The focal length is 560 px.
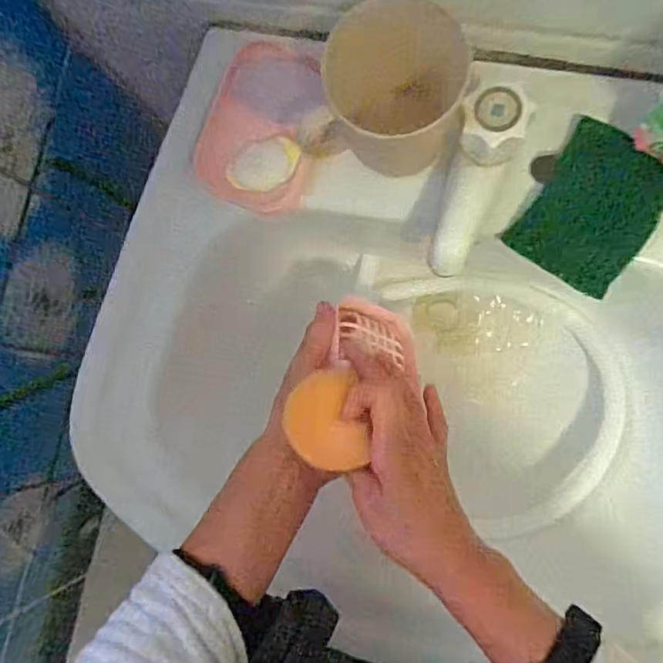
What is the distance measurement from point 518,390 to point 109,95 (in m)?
0.518

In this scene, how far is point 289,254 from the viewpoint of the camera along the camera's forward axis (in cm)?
56.3

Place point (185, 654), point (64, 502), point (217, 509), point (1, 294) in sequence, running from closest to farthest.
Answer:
point (185, 654) → point (217, 509) → point (1, 294) → point (64, 502)

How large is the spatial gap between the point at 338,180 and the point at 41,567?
570 millimetres

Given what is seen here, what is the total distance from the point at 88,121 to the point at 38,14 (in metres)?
0.105

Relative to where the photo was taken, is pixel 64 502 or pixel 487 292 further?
pixel 64 502

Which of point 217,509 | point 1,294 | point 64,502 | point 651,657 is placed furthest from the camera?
point 64,502

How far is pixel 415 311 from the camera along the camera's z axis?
0.576 meters

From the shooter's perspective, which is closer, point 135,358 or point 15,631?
point 135,358

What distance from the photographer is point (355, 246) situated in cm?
59.1

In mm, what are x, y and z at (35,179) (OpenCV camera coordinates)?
(-278, -143, 528)

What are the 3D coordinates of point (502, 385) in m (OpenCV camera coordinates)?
(0.169, 0.053, 0.555)

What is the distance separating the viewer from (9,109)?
0.481 m

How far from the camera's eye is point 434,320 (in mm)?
574

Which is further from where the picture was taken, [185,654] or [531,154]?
[531,154]

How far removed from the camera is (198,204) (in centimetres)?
47.8

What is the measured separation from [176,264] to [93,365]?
0.107 metres

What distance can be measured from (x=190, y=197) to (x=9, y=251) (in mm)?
186

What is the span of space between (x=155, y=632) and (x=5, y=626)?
44.8 cm

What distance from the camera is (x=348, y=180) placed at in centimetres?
45.8

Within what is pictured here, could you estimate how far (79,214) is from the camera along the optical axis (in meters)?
0.593

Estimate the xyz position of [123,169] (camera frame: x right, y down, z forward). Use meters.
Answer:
(-0.235, -0.183, 0.635)

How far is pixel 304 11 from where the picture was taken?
0.423 metres
